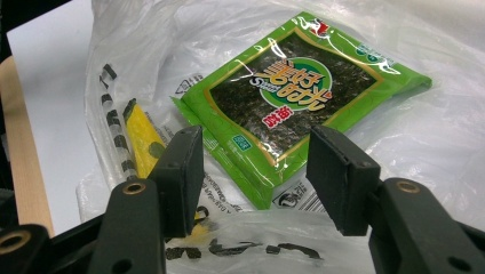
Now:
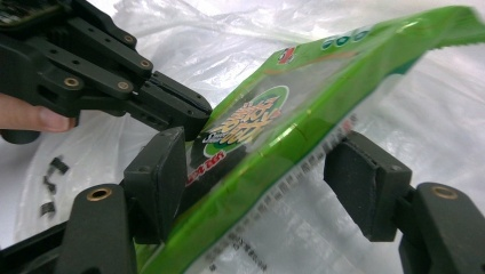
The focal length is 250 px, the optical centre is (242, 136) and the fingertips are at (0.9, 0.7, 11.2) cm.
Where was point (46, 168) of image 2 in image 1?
[100, 70]
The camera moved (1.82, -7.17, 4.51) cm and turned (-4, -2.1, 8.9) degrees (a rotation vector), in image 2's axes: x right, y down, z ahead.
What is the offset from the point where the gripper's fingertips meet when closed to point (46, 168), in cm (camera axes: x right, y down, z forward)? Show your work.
In image 1: (100, 70)
Lens distortion: small
Without the rotation = (100, 70) rotated by (4, 2.1, -8.9) degrees = (100, 75)
Disparity in y = 75 - 168 = -93 px
Pixels from centre = 75 - 136 = -61 px
Depth = (focal length * move down - pixels from centre * move ahead) / disparity = (250 * (-7.17) - (-61) * 4.51) / (-93) = (-1792.5 - (-275.11)) / (-93) = -1517.39 / (-93) = 16.3 cm
Right of the camera = (x - centre x) * depth / focal length = (46 - 242) * 16.3 / 250 = -12.8 cm
Down from the camera = (y - centre y) * depth / focal length = (168 - 136) * 16.3 / 250 = 2.1 cm
Offset = (right, down, depth) - fingertips = (-12.8, 2.1, 16.3) - (0.9, 0.7, 11.2) = (-13.7, 1.4, 5.1) cm
Would the fingertips close on that exact spot? no
